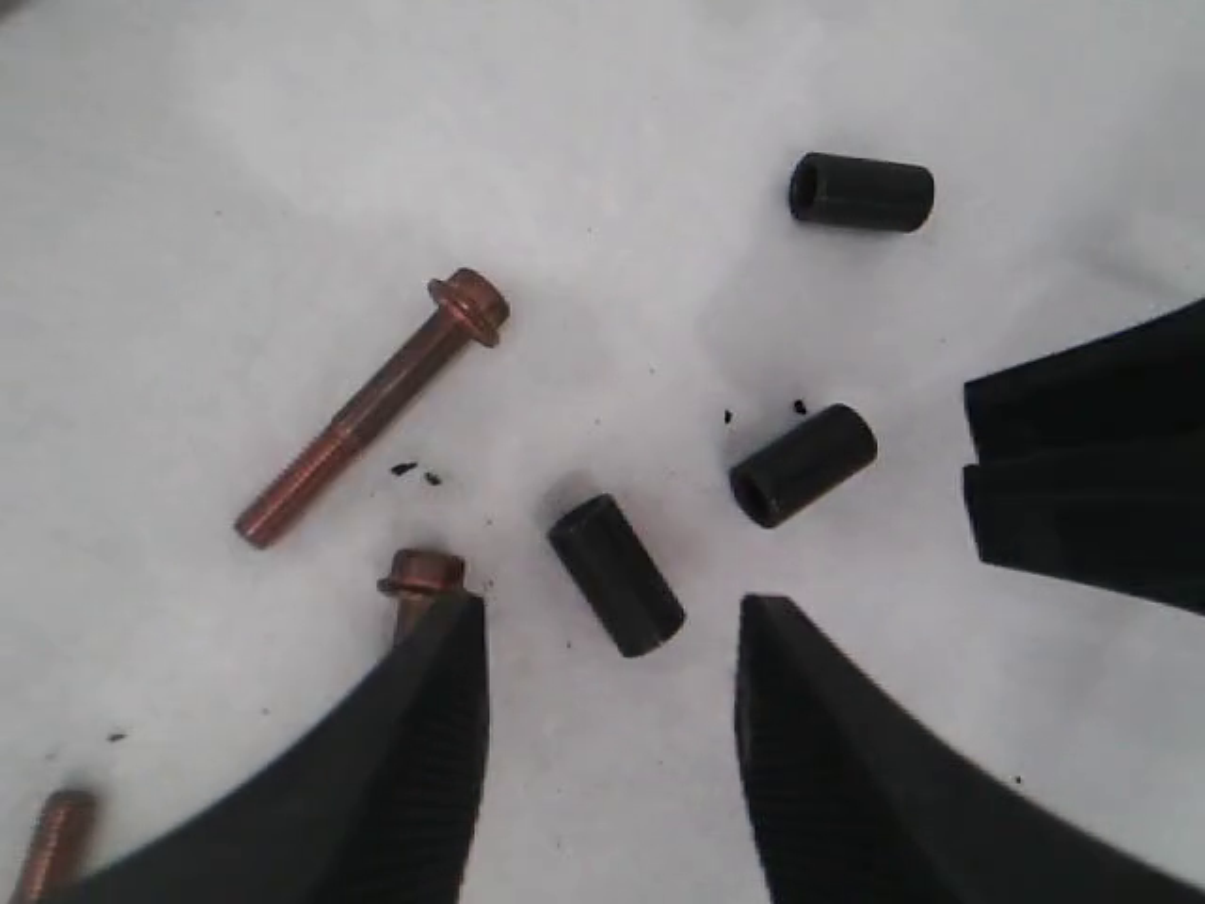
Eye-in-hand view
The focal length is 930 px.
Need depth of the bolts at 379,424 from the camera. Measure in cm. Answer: Around 20.0 cm.
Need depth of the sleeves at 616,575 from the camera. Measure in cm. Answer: Around 20.8 cm.
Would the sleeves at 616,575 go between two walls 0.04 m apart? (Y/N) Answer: Y.
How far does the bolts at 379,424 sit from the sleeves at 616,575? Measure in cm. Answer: I'd say 6.2 cm.
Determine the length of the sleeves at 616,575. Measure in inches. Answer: Around 1.4 in, longest side.
